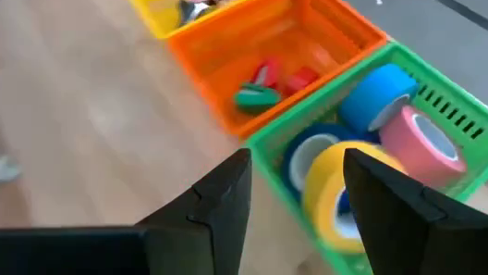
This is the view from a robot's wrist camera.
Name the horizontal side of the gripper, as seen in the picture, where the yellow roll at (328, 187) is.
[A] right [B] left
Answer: [A] right
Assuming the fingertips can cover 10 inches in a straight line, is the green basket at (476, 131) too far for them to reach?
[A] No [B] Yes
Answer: [A] No
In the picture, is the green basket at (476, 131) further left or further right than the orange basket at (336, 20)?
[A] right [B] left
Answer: [A] right
